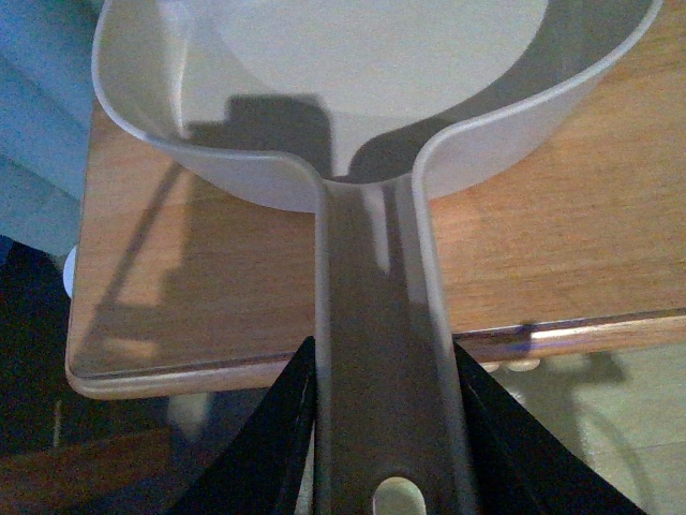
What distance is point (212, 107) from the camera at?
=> Estimated at 8.0 inches.
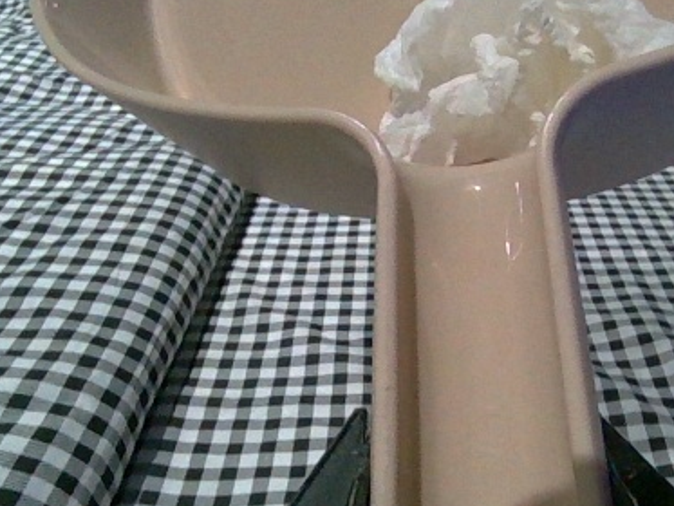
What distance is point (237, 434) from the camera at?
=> Estimated at 18.5 inches.
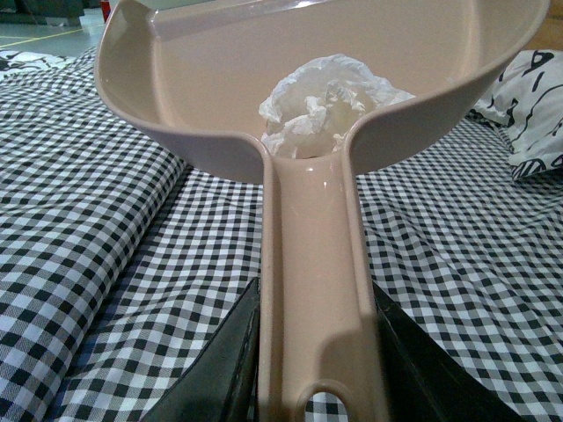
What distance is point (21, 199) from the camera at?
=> Estimated at 16.2 inches.
